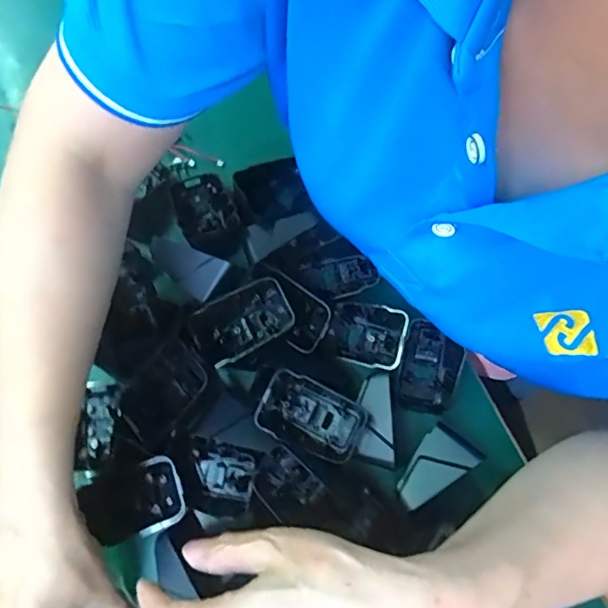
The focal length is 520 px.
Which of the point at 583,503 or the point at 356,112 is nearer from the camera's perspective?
the point at 356,112

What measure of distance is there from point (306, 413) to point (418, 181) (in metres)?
0.199

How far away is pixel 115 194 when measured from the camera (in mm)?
298

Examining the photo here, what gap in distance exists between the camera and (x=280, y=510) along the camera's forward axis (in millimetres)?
356

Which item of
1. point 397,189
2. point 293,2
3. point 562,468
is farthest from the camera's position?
point 562,468

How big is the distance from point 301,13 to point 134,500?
32.3 centimetres

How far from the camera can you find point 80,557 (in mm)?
291

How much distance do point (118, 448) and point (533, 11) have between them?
35.1 cm

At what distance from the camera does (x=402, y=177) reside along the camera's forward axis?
0.794 feet

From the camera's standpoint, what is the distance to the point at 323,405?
0.375 meters

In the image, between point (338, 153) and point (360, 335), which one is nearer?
point (338, 153)

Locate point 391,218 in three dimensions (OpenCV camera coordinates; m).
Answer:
(0.044, -0.043, 0.260)

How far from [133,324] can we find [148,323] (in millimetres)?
11

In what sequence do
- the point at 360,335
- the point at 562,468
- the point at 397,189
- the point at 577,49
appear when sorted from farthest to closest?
1. the point at 360,335
2. the point at 562,468
3. the point at 397,189
4. the point at 577,49

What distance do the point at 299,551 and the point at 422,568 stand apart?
58 mm

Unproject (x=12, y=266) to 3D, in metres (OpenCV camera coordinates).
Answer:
(-0.155, -0.020, 0.277)

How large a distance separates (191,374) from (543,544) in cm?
23.4

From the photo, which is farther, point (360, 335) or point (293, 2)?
point (360, 335)

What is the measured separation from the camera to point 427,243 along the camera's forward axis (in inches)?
9.96

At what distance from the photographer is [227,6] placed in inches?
8.93

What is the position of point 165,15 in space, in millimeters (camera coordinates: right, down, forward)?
(-60, -125, 226)

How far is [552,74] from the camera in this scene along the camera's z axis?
175mm

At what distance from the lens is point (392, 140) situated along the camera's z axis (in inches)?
9.22
